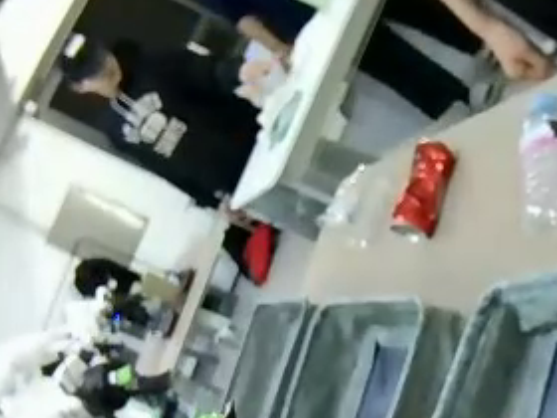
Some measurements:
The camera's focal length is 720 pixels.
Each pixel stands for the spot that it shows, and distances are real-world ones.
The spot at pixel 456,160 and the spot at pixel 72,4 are four hundred thirty-eight centimetres apart.
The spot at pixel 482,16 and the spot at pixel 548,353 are fifty-eight centimetres apart.
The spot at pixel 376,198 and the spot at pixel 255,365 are thirty-five centimetres apart.
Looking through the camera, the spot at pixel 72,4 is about four hundred seventy-four centimetres away.
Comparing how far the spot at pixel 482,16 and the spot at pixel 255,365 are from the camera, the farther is the spot at pixel 255,365.
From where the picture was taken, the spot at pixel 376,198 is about one hundred fifteen centimetres away.
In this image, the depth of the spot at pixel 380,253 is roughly one hundred three centimetres.
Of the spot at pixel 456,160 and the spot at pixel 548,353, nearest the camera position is the spot at pixel 548,353.
